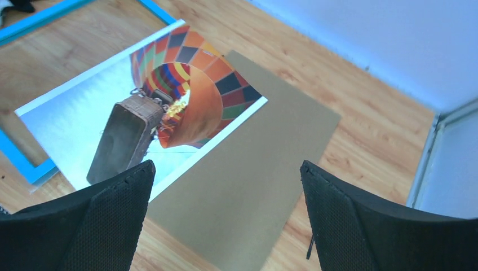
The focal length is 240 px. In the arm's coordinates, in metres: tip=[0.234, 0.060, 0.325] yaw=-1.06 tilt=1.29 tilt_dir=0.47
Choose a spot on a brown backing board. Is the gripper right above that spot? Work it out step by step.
Brown backing board: pixel (223, 209)
Going straight down, the gripper lands at: (211, 216)
Gap right in the picture ≈ 0.022 m
Gap up in the picture ≈ 0.013 m
Picture right, in the arm's axes = (cos(yaw), sin(yaw)) = (cos(-1.06), sin(-1.06)) = (0.489, -0.872)
Picture up, in the arm's axes = (-sin(yaw), cos(yaw)) = (0.872, 0.489)
Move = gap right × picture right + gap up × picture up = 0.022 × (0.489, -0.872) + 0.013 × (0.872, 0.489) = (0.022, -0.013) m
Goal = tip + move = (0.234, 0.060) + (0.022, -0.013) = (0.256, 0.047) m
Length of the move = √(0.022² + (-0.013)²) = 0.026 m
Lined up (within 0.02 m)? 0.026 ≥ 0.02, so no
